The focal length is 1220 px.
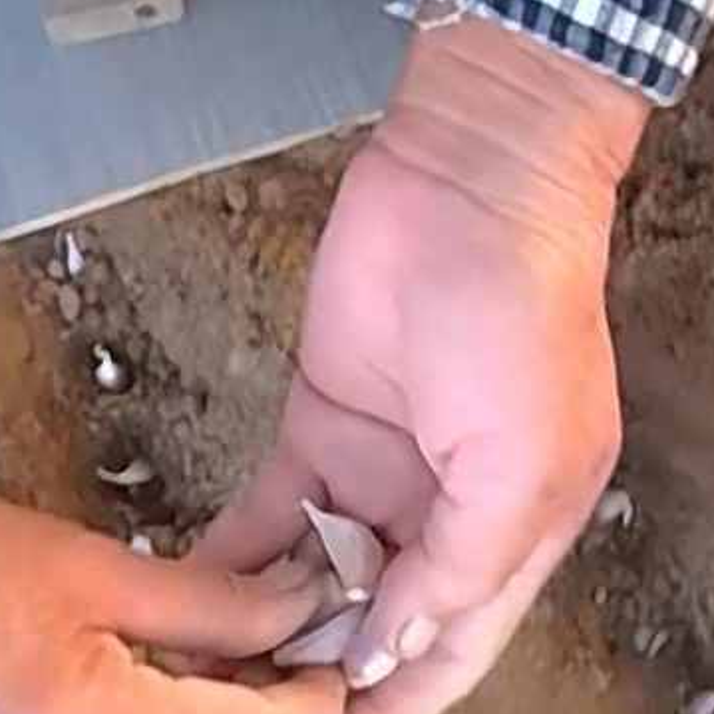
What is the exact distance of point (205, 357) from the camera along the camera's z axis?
0.428 meters

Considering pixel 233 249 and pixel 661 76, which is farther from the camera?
pixel 233 249

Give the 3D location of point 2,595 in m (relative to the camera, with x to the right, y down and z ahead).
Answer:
(-0.069, 0.047, 0.239)

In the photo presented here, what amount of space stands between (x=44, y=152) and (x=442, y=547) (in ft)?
0.838

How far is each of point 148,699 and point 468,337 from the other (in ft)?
0.316

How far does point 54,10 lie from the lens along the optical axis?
18.36 inches

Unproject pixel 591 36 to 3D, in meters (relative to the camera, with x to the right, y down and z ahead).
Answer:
(0.047, -0.062, 0.249)

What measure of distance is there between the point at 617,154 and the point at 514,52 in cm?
3.0

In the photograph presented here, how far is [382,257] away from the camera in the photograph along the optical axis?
0.895 feet

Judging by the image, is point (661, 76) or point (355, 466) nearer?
point (661, 76)

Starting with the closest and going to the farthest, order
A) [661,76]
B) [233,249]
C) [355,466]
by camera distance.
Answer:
[661,76] → [355,466] → [233,249]

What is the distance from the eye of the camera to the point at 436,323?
0.846ft

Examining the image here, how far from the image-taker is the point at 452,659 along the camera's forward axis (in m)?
0.286

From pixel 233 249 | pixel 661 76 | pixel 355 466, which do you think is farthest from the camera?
pixel 233 249

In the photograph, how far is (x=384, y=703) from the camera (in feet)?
0.940

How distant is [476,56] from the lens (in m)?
0.260

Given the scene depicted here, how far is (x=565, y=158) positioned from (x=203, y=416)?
0.202 m

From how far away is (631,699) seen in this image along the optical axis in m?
0.366

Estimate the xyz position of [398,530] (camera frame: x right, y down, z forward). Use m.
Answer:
(0.010, 0.043, 0.298)

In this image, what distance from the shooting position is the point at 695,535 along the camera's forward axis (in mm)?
386

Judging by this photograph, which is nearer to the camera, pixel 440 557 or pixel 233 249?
pixel 440 557

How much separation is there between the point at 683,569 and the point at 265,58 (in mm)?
239

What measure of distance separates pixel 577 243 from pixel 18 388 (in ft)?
0.789
